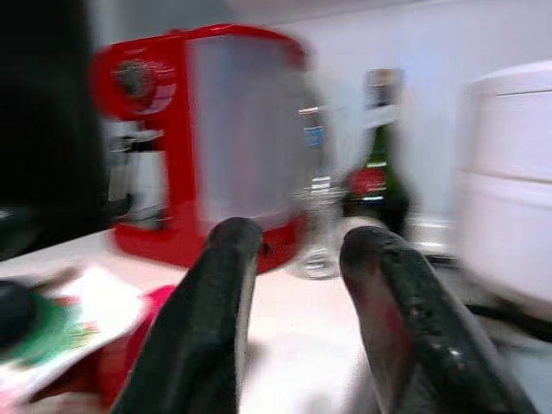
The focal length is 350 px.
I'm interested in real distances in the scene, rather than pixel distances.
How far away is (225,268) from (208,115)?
0.332 m

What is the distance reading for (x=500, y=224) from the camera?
260mm

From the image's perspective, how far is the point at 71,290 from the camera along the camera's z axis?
0.622 ft

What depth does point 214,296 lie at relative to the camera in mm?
61

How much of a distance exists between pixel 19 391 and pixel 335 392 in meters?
0.179

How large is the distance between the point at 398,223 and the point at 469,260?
12.5 centimetres

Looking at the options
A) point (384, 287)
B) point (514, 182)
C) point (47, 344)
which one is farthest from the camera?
point (514, 182)

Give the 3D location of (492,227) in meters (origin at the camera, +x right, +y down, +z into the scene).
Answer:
(0.164, 0.018, 0.266)

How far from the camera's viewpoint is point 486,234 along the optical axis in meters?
0.272

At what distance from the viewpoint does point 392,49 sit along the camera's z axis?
1.566 ft

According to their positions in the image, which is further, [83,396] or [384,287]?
[83,396]

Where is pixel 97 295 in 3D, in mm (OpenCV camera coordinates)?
(-99, 51, 194)

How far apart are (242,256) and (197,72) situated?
1.108ft

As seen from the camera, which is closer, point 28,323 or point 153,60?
point 28,323

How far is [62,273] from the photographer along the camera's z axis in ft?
0.654

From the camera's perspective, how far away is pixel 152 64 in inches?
15.20

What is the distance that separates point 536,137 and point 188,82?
313 mm

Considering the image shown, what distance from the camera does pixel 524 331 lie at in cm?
27.2

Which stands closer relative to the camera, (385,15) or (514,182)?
(514,182)

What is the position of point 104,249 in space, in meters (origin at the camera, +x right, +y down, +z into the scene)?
(-0.241, 0.065, 0.494)

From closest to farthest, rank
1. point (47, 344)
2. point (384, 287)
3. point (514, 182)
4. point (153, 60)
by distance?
1. point (384, 287)
2. point (47, 344)
3. point (514, 182)
4. point (153, 60)

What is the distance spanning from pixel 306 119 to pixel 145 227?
0.255 m

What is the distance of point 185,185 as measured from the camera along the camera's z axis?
405 mm
